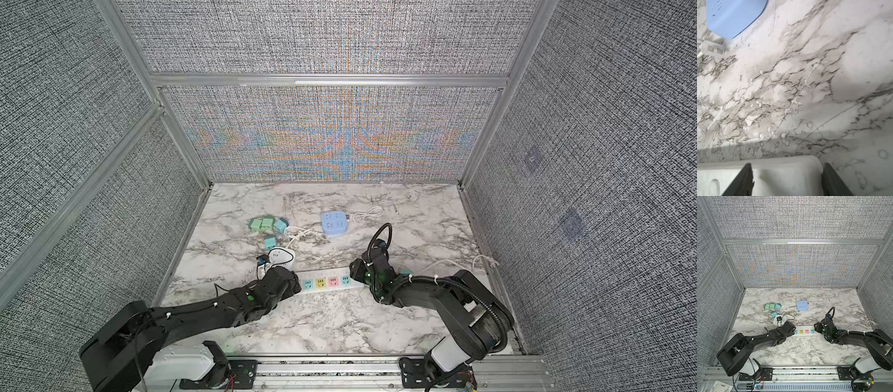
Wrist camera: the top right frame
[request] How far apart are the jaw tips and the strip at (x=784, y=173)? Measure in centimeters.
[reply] 0.9 centimeters
